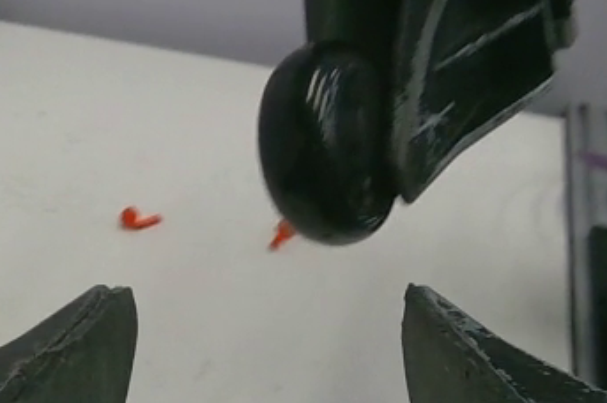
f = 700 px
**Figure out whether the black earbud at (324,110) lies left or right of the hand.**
Right.

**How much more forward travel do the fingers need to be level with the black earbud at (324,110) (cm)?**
3.3 centimetres.

